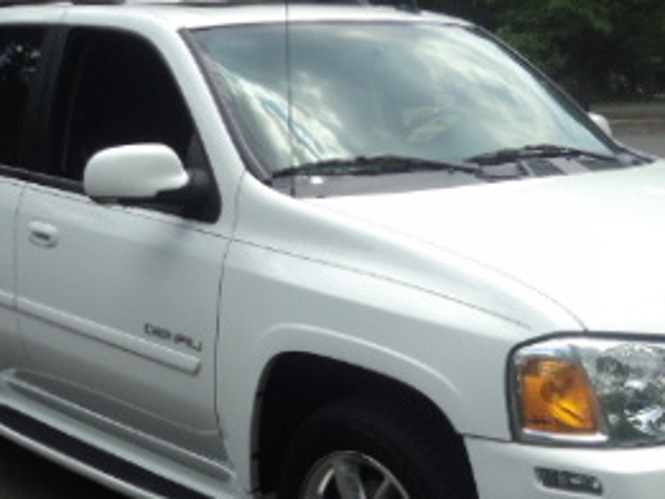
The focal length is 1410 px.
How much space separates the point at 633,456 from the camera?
10.2 ft

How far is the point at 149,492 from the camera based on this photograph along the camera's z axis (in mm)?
4240

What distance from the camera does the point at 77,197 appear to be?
4.62 metres

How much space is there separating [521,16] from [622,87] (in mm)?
6718

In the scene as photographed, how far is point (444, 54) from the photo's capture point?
4862mm

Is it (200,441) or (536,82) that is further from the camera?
(536,82)

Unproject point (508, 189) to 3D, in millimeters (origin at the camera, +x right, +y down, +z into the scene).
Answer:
(504, -170, 4059)

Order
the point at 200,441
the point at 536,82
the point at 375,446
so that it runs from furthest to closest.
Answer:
the point at 536,82, the point at 200,441, the point at 375,446

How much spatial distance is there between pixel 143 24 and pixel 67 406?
1.30 m

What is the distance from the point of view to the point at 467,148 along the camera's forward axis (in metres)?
4.41

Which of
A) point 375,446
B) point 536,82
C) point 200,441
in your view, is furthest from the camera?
point 536,82

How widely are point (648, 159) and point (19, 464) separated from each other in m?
2.71

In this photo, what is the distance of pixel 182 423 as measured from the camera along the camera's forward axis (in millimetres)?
4151

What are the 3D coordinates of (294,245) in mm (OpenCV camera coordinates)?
(-101, -9, 3761)

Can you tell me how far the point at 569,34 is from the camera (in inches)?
1170

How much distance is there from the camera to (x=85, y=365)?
4550 mm

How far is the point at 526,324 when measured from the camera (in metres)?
3.18

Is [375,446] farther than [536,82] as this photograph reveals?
No

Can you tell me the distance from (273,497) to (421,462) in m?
0.76

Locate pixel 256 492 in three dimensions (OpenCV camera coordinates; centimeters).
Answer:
(-21, 68, 392)

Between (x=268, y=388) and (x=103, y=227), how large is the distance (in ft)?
2.99

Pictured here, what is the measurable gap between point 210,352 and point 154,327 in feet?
0.96
